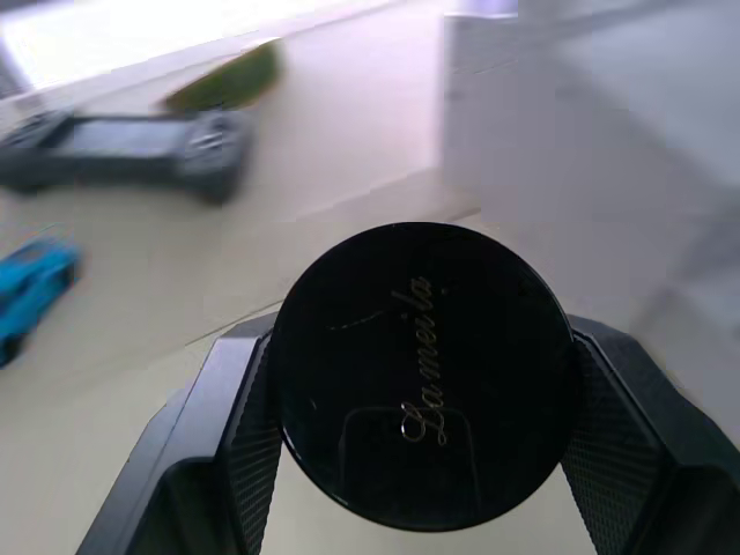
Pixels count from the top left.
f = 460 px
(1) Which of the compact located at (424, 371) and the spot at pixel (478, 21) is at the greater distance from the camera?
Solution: the spot at pixel (478, 21)
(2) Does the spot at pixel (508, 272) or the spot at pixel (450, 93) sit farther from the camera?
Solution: the spot at pixel (450, 93)
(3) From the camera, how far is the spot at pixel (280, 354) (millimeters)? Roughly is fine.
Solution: 75 millimeters
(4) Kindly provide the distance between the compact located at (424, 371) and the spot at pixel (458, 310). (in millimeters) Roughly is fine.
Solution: 12 millimeters
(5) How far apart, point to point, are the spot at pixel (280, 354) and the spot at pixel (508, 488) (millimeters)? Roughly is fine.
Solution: 42 millimeters
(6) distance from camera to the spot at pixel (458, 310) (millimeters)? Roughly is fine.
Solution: 77 millimeters
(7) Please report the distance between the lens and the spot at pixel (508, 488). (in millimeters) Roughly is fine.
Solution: 72 millimeters
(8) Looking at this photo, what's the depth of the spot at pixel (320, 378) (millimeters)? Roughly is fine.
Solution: 75 millimeters
